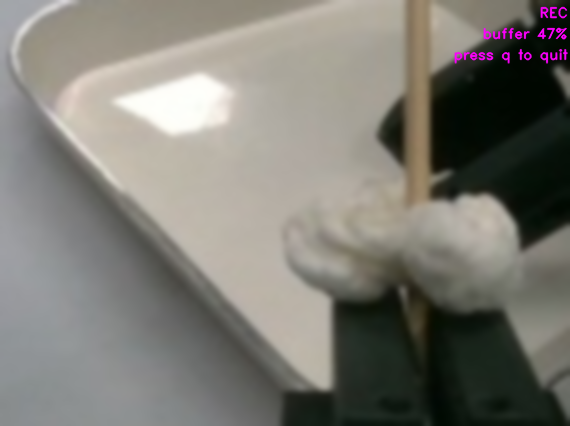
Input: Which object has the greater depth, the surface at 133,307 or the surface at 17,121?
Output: The surface at 17,121.
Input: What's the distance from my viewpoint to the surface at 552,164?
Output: Around 6.4 inches.
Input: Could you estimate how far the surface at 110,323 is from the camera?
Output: Around 6.6 inches.
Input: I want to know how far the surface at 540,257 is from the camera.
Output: Around 7.6 inches.
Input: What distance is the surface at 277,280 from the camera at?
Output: Around 7.1 inches.
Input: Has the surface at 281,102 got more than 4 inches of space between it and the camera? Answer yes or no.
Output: Yes.
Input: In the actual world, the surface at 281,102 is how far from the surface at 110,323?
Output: Around 3.3 inches.
